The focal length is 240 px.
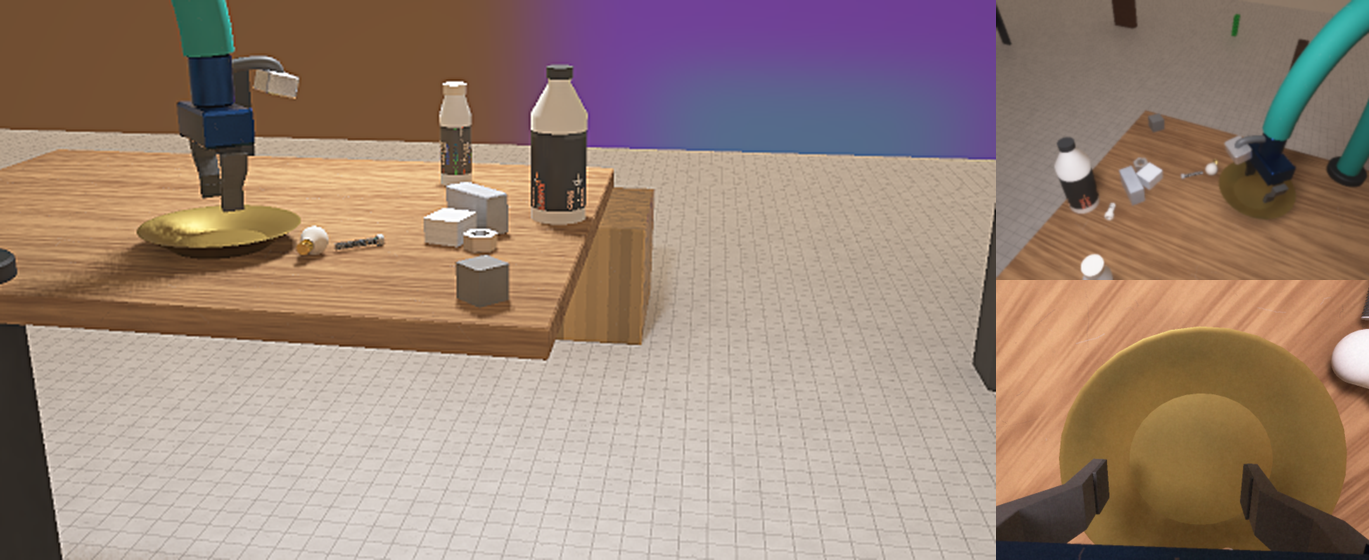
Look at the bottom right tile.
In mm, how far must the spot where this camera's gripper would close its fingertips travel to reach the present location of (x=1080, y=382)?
88

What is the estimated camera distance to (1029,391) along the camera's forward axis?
0.159 metres

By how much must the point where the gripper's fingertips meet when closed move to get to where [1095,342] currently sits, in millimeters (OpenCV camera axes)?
(-49, -80, 23)

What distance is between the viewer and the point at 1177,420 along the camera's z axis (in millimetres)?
157

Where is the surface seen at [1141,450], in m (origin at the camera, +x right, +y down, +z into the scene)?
(-0.028, 0.021, 0.164)

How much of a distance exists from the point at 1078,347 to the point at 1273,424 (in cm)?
13.2

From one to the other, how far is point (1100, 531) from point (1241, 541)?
99mm

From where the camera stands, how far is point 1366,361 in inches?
4.72

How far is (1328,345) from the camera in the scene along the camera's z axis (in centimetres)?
14.5

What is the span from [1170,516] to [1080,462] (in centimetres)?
7.5

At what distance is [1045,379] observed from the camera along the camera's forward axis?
157 mm

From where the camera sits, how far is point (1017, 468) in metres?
0.175

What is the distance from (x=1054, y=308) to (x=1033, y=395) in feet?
0.185

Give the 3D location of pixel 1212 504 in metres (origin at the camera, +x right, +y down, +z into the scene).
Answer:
(0.022, 0.061, 0.173)

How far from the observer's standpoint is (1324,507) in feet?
0.496

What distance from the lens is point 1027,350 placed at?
0.152m

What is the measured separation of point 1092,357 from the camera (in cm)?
15.2

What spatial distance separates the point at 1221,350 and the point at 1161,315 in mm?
44

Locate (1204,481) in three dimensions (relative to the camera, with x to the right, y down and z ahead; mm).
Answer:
(16, 44, 169)

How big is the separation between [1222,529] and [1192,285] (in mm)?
164
